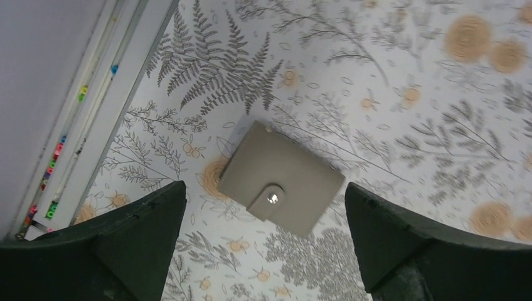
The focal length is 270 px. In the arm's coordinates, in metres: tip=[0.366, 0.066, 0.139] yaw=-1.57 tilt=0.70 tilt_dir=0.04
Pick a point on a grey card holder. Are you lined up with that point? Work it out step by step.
Grey card holder: pixel (278, 179)
Going straight down, the gripper lands at: (269, 152)
Error right in the image ≈ 0.009 m
Error up in the image ≈ -0.026 m
Image right, in the arm's axes = (cos(yaw), sin(yaw)) = (cos(-1.57), sin(-1.57)) = (0.001, -1.000)
Image up, in the arm's axes = (-sin(yaw), cos(yaw)) = (1.000, 0.001)
Move = error right · image right + error up · image up = 0.009 · (0.001, -1.000) + (-0.026) · (1.000, 0.001) = (-0.026, -0.009) m
Goal = tip + move = (0.366, 0.066) + (-0.026, -0.009) = (0.340, 0.057) m
Distance to move = √((-0.026)² + (-0.009)²) = 0.028 m
Lined up (within 0.02 m)? 0.028 ≥ 0.02, so no
